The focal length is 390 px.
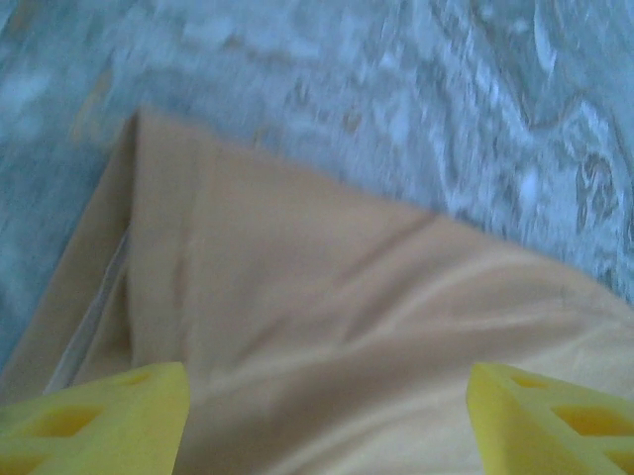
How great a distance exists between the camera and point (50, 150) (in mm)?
93

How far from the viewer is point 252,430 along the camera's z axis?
0.129 meters

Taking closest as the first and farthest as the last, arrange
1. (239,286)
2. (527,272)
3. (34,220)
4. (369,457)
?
1. (34,220)
2. (239,286)
3. (369,457)
4. (527,272)

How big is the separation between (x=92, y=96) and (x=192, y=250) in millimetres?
47

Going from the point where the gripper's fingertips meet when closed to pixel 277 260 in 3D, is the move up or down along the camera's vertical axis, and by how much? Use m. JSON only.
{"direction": "up", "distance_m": 0.028}

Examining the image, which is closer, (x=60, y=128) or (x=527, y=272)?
(x=60, y=128)

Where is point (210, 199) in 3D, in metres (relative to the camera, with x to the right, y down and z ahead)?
(-0.033, -0.011, 0.114)

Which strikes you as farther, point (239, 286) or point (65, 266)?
point (239, 286)

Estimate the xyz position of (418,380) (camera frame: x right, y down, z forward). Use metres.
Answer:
(0.042, 0.062, 0.168)

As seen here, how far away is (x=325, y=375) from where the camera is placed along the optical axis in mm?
142

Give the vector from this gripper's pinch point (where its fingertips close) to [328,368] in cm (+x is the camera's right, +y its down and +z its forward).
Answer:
(0.1, 1.3, 4.9)

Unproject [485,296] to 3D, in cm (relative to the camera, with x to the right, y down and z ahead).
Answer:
(7.8, 2.8, 18.5)

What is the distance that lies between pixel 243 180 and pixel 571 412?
98 mm

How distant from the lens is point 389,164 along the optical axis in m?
0.146

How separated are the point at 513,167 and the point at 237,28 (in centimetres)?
14.0

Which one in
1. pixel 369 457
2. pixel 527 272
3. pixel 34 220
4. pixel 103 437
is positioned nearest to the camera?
pixel 103 437

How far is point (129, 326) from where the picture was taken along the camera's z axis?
106 millimetres

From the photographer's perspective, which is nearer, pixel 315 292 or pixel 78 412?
pixel 78 412

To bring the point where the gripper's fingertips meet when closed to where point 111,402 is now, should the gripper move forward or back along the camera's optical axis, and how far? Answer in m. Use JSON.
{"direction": "back", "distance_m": 0.022}

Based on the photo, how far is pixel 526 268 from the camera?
20.0cm

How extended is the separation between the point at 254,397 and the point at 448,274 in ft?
0.313

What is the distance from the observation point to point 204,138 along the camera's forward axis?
11.1cm

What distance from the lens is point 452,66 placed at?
0.157 metres

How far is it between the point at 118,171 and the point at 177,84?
2.9 cm

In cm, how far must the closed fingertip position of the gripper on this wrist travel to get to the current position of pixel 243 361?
4.2

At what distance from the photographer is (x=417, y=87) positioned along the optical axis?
0.149 metres

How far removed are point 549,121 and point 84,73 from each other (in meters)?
0.202
